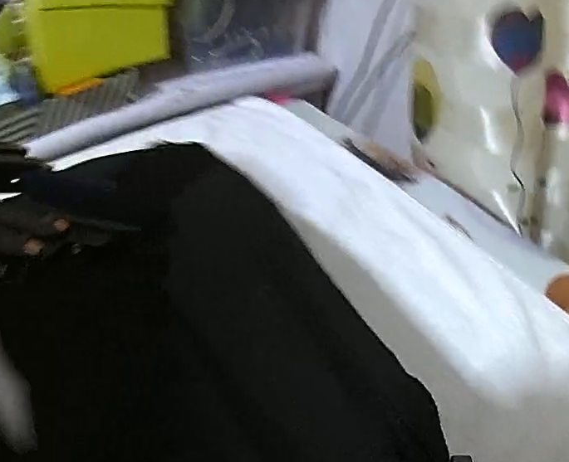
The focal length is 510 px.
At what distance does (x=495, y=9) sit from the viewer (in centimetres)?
27.7

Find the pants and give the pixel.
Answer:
(108, 450)

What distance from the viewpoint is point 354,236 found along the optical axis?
0.306 metres

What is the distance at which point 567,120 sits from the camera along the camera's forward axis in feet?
1.059

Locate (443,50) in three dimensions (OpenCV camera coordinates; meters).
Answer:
(0.097, -0.124, 0.315)

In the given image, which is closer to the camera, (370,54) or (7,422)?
(7,422)

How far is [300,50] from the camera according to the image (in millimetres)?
632

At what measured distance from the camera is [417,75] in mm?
354

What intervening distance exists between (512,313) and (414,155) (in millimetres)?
182

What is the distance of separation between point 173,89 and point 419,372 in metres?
0.430

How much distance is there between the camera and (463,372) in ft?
0.728

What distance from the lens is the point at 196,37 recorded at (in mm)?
553

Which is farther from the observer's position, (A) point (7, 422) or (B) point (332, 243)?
(B) point (332, 243)

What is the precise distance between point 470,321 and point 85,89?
0.431 m

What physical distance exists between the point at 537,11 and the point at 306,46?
0.394 metres

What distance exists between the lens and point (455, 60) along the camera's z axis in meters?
0.311

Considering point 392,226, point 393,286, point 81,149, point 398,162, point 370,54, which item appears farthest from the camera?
point 370,54

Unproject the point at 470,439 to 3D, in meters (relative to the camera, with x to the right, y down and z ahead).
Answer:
(0.077, 0.088, 0.192)
